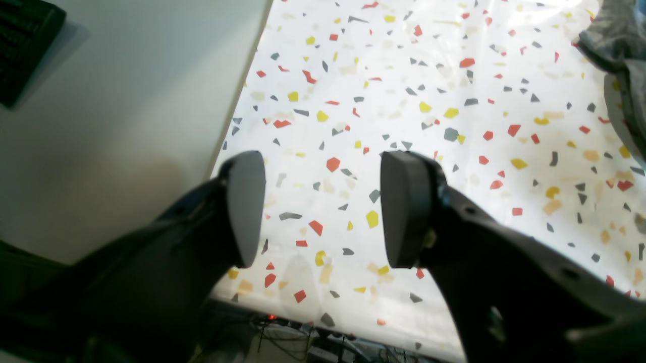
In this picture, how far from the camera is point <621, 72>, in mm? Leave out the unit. 262
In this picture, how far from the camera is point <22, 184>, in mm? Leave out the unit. 270
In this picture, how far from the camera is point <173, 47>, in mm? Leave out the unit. 307
